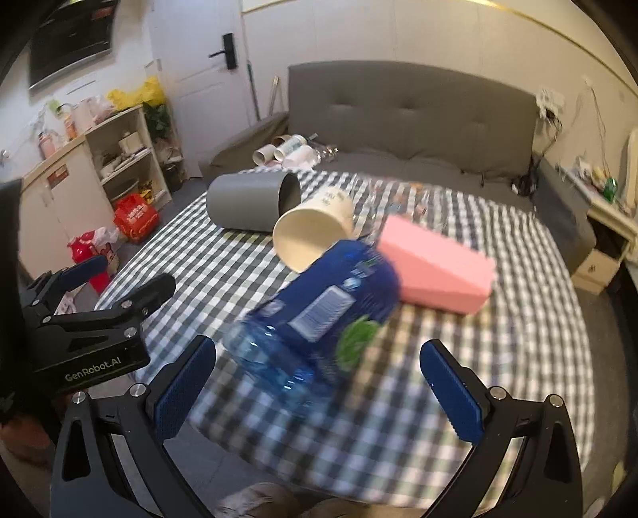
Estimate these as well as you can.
Estimate the blue bottle's real width, not how big it looks in the image. A rough figure will do.
=> ~6 centimeters
How far does the paper cup @ (309, 229) lie from the point of view of this shot? A rough figure will do.
=> ~21 centimeters
Between the blue bottle and the pink block, which is at greater depth?
=> the pink block
